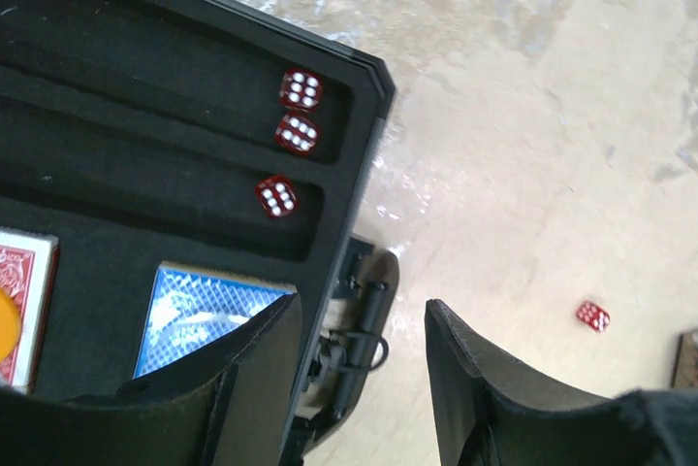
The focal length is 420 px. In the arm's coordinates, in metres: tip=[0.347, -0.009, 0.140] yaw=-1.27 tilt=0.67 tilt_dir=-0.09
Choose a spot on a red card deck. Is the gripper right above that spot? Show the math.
Red card deck: pixel (11, 256)
Going straight down, the gripper lands at: (326, 250)
Offset right in the image ≈ -0.134 m
Offset up in the image ≈ 0.008 m
Image right, in the arm's axes = (cos(yaw), sin(yaw)) = (cos(-1.27), sin(-1.27)) = (0.296, -0.955)
Image up, in the arm's axes = (-sin(yaw), cos(yaw)) = (0.955, 0.296)
Move = offset right × image right + offset up × image up = -0.134 × (0.296, -0.955) + 0.008 × (0.955, 0.296) = (-0.032, 0.130) m
Goal = tip + move = (0.347, -0.009) + (-0.032, 0.130) = (0.315, 0.121) m
Length of the move = √((-0.032)² + 0.130²) = 0.134 m
Lined up (within 0.02 m)? 0.134 ≥ 0.02, so no
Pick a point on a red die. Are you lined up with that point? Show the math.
Red die: pixel (273, 189)
Going straight down, the gripper lands at: (326, 250)
Offset right in the image ≈ -0.025 m
Offset up in the image ≈ 0.032 m
Image right, in the arm's axes = (cos(yaw), sin(yaw)) = (cos(-1.27), sin(-1.27)) = (0.296, -0.955)
Image up, in the arm's axes = (-sin(yaw), cos(yaw)) = (0.955, 0.296)
Move = offset right × image right + offset up × image up = -0.025 × (0.296, -0.955) + 0.032 × (0.955, 0.296) = (0.023, 0.033) m
Goal = tip + move = (0.347, -0.009) + (0.023, 0.033) = (0.370, 0.024) m
Length of the move = √(0.023² + 0.033²) = 0.040 m
Lined up (within 0.02 m)? 0.040 ≥ 0.02, so no
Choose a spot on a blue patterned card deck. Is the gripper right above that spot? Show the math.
Blue patterned card deck: pixel (205, 301)
Going straight down, the gripper lands at: (326, 250)
Offset right in the image ≈ -0.060 m
Offset up in the image ≈ -0.018 m
Image right, in the arm's axes = (cos(yaw), sin(yaw)) = (cos(-1.27), sin(-1.27)) = (0.296, -0.955)
Image up, in the arm's axes = (-sin(yaw), cos(yaw)) = (0.955, 0.296)
Move = offset right × image right + offset up × image up = -0.060 × (0.296, -0.955) + (-0.018) × (0.955, 0.296) = (-0.035, 0.052) m
Goal = tip + move = (0.347, -0.009) + (-0.035, 0.052) = (0.312, 0.043) m
Length of the move = √((-0.035)² + 0.052²) = 0.063 m
Lined up (within 0.02 m)? 0.063 ≥ 0.02, so no
